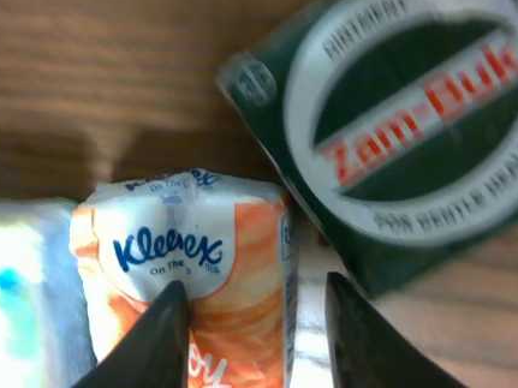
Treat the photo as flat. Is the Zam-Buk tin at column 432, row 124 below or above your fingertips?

above

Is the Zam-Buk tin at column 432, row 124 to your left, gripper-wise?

no

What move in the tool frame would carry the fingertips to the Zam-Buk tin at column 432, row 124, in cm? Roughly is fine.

right by 4 centimeters, up by 5 centimeters, forward by 1 centimeter

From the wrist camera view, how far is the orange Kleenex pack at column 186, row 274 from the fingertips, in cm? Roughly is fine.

2 centimeters

